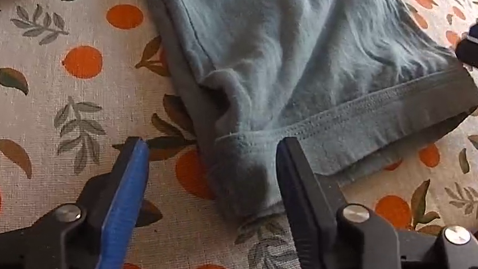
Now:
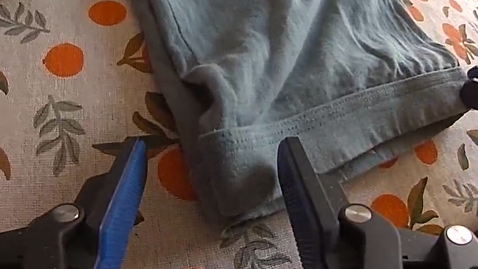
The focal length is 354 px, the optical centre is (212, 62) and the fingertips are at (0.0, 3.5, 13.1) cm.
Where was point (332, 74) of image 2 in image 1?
[337, 81]
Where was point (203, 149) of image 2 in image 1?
[219, 151]
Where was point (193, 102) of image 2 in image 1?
[210, 106]
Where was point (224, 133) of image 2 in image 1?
[239, 136]
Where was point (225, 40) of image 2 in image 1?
[240, 45]
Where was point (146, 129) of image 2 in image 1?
[165, 130]
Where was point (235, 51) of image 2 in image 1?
[250, 55]
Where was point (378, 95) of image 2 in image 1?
[381, 99]
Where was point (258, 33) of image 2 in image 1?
[271, 39]
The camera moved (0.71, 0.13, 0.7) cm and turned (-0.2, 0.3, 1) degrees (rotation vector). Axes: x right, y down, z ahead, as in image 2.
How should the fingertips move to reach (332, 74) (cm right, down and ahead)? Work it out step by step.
Same point in image 1: (337, 81)
Lens distortion: small
With the camera's turn undone = (337, 81) rotated by (0.2, -0.3, -1) degrees = (335, 78)
Parallax in y = 78 - 74 = 4 px, too small to triangulate
Estimated depth ≈ 18.0 cm
Right of the camera ≈ 6.4 cm
Down from the camera ≈ 0.6 cm
Offset = (right, down, depth) - fingertips = (6.4, 0.6, 18.0) - (0.0, 3.5, 13.1) = (6.4, -2.9, 4.9) cm
Would the fingertips close on that exact spot? no
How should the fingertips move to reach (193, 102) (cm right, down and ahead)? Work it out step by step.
Same point in image 1: (210, 106)
Lens distortion: small
With the camera's turn undone = (210, 106) rotated by (0.2, -0.3, -1) degrees = (209, 105)
Parallax in x = 209 - 193 = 16 px
Pixels from centre = 209 - 212 = -3 px
Depth = (focal length * move right - pixels from centre * move ahead) / parallax = (354 * 0.71 - (-3) * 0.7) / 16 = (251.34 - (-2.1)) / 16 = 253.44 / 16 = 15.8 cm
Right of the camera = (x - centre x) * depth / focal length = (193 - 212) * 15.8 / 354 = -0.8 cm
Down from the camera = (y - centre y) * depth / focal length = (102 - 62) * 15.8 / 354 = 1.8 cm
Offset = (right, down, depth) - fingertips = (-0.8, 1.8, 15.8) - (0.0, 3.5, 13.1) = (-0.8, -1.7, 2.7) cm
Would the fingertips close on that exact spot? no
